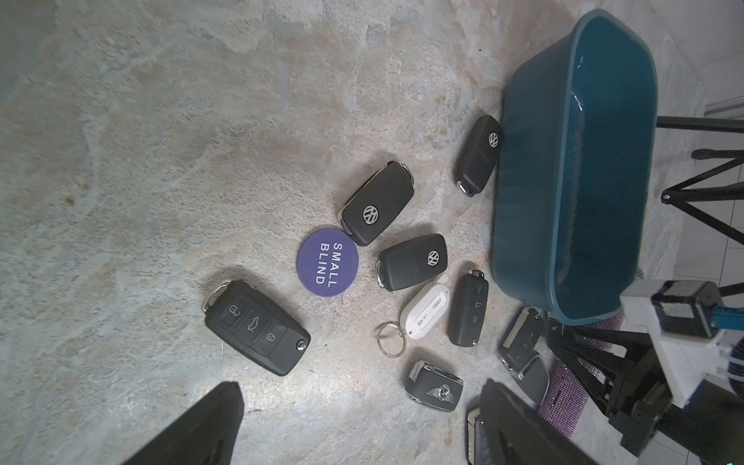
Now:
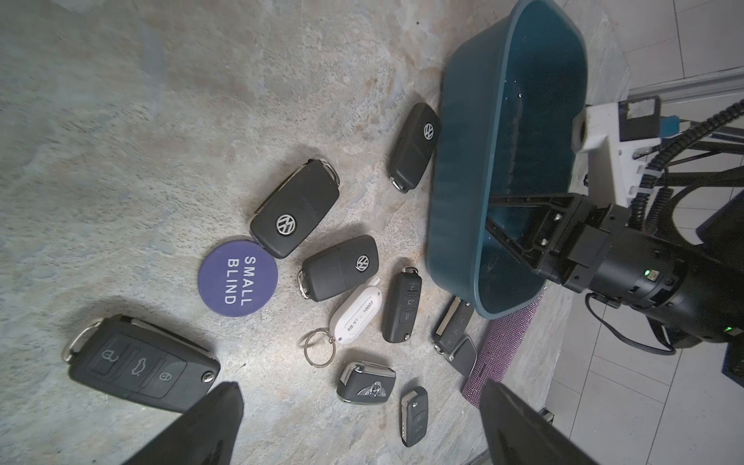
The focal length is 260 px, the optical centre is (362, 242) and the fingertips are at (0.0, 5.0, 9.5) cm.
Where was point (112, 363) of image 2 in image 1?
[236, 317]
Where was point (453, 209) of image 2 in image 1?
[521, 210]
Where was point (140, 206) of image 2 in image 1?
[262, 193]
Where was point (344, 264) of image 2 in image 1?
[417, 256]
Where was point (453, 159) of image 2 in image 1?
[518, 165]
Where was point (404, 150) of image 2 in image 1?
[471, 156]
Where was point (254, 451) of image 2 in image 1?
[327, 437]
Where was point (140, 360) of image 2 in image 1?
[254, 318]
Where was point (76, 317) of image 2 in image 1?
[211, 279]
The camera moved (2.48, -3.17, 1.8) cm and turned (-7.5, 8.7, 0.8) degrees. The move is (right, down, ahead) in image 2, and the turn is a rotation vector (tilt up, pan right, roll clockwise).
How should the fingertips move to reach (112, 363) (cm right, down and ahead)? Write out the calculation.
Same point in image 1: (236, 317)
Lens distortion: small
Without the rotation = (236, 317) rotated by (7.5, -8.7, -0.8) degrees = (189, 288)
Shift in x = 189 − 112 = 77 px
Pixels from centre = 189 − 362 = -173 px
Depth = (focal length × move right − pixels from centre × move ahead) / shift = (260 × 2.48 − (-173) × 1.8) / 77 = (644.8 − (-311.4)) / 77 = 956.2 / 77 = 12.4 cm
Right of the camera ≈ -11.9 cm
Down from the camera ≈ 5.4 cm
Offset = (right, down, depth) − fingertips = (-11.9, 5.4, 12.4) − (0.0, 5.0, 9.5) = (-11.9, 0.4, 2.9) cm
Is that point where the fingertips would close? no
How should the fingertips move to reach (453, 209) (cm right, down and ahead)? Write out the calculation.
Same point in image 1: (521, 210)
Lens distortion: small
Without the rotation = (521, 210) rotated by (7.5, -8.7, -0.8) degrees = (473, 177)
Shift in y = 177 − 209 = -32 px
Pixels from centre = 177 − 242 = -65 px
Depth = (focal length × move down − pixels from centre × move ahead) / shift = (260 × (-3.17) − (-65) × 1.8) / (-32) = (-824.2 − (-117)) / (-32) = -707.2 / (-32) = 22.1 cm
Right of the camera = (x − centre x) × depth / focal length = (453 − 362) × 22.1 / 260 = 7.7 cm
Down from the camera = (y − centre y) × depth / focal length = (209 − 242) × 22.1 / 260 = -2.8 cm
Offset = (right, down, depth) − fingertips = (7.7, -2.8, 22.1) − (0.0, 5.0, 9.5) = (7.7, -7.8, 12.6) cm
Is that point where the fingertips would close? no
